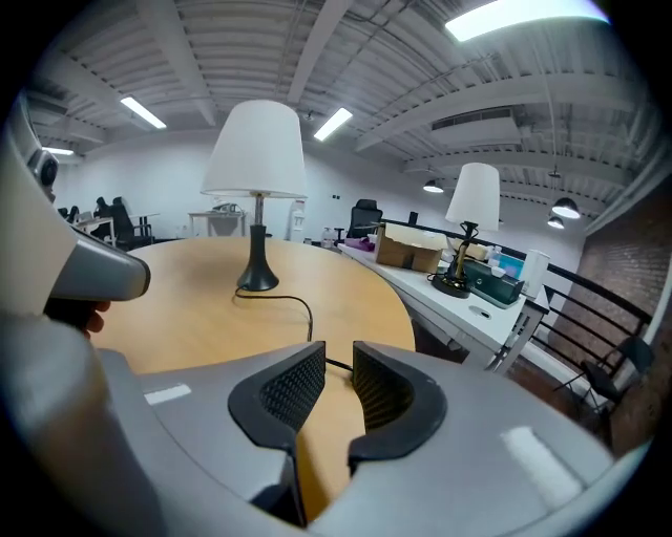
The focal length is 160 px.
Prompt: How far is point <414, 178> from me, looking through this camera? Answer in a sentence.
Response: The distance between the lens and point <414, 178> is 4.632 m.

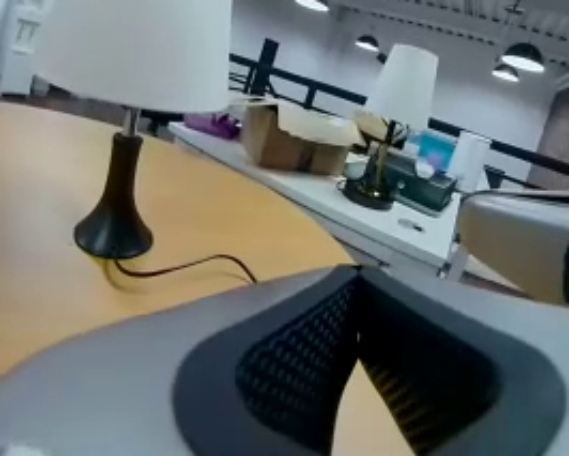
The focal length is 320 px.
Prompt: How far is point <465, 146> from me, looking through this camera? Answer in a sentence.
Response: The distance between the lens and point <465, 146> is 1.067 m.

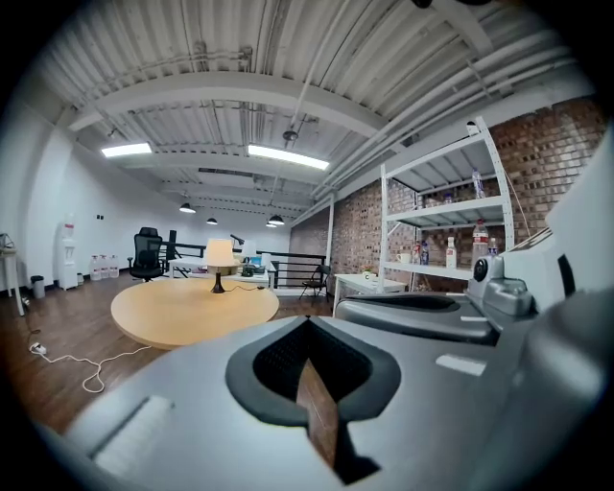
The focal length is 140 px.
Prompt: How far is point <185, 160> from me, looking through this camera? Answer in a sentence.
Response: The distance between the lens and point <185, 160> is 2.321 m.

